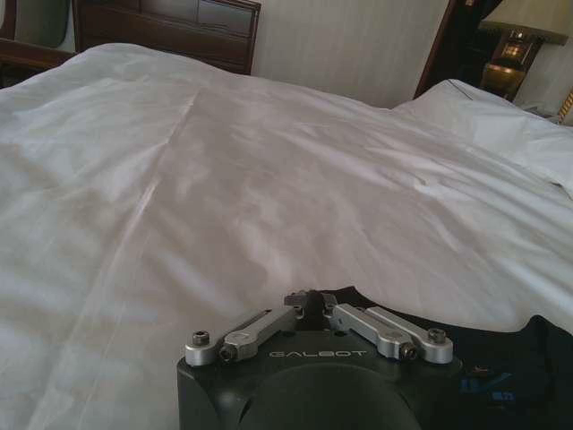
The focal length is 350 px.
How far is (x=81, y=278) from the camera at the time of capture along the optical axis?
0.217m

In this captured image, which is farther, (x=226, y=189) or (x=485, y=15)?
(x=485, y=15)

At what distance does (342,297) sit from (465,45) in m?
3.392

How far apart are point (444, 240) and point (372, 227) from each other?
8.6 centimetres

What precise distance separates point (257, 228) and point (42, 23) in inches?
105.93

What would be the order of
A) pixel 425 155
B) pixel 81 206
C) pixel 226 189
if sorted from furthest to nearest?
pixel 425 155 > pixel 226 189 > pixel 81 206

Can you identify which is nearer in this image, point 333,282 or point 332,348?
point 332,348

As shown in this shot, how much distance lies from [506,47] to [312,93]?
157.2cm

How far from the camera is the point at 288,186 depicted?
434 millimetres

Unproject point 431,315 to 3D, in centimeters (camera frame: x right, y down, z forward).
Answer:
(11.3, 7.6, 27.7)

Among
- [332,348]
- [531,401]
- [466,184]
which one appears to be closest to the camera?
[332,348]

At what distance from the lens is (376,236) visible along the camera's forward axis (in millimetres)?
367

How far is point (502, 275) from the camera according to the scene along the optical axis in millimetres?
359

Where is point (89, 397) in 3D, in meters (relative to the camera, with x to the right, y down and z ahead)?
(-0.091, 0.082, 0.160)

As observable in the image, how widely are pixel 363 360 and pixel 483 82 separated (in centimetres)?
237.3

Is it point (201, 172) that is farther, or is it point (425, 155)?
point (425, 155)

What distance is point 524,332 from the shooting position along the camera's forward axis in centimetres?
28.0

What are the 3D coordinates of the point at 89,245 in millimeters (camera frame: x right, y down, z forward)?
(-140, 19, 247)

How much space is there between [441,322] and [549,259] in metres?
0.231

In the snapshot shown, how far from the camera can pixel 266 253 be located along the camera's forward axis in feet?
0.991

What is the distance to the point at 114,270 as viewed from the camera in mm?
229

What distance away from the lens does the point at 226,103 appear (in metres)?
0.719

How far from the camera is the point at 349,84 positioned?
3144 millimetres
